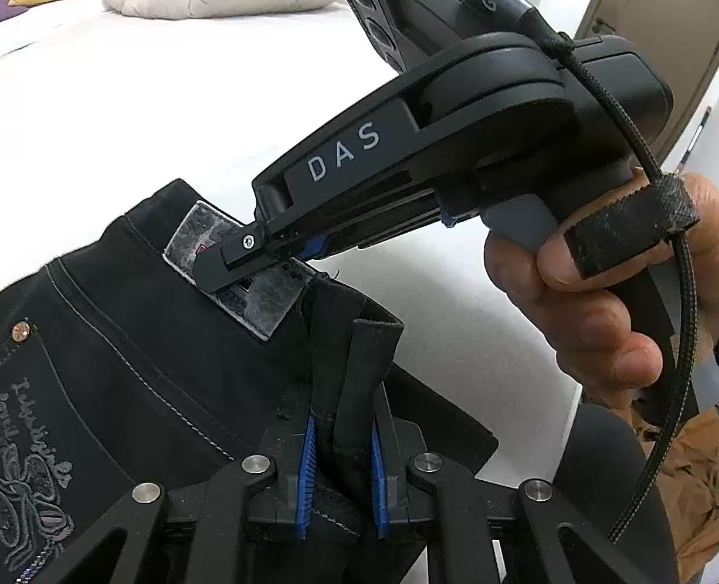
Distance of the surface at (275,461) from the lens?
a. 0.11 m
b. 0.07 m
b
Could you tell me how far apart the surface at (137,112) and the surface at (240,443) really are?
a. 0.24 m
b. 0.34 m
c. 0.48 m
b
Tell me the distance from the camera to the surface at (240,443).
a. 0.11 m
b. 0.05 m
a
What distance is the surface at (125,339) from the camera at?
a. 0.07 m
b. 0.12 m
b
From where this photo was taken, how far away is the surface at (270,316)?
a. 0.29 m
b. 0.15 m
b
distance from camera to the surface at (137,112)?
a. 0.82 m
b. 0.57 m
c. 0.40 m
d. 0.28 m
d
